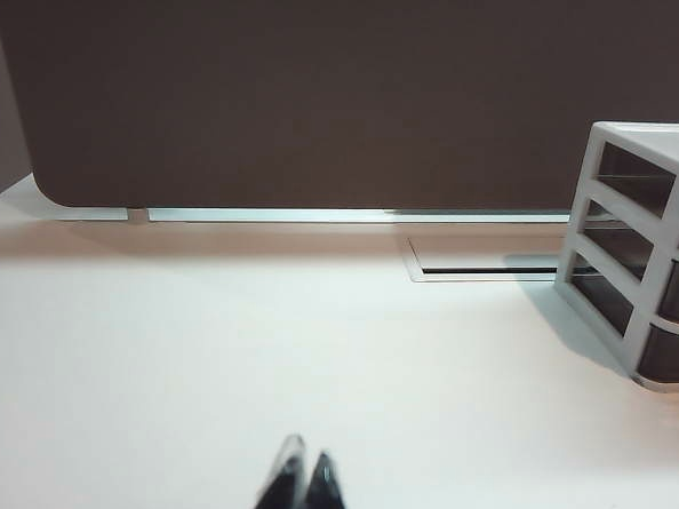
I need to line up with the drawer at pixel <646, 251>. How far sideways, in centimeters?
It's 22.0 cm to the right.
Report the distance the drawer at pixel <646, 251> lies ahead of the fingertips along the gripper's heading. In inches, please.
Approximately 11.1 in.
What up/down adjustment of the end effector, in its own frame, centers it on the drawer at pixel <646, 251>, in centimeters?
Move 9.8 cm down.
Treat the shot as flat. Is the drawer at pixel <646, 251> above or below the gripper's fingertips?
The drawer at pixel <646, 251> appears above the gripper's fingertips in the shot.
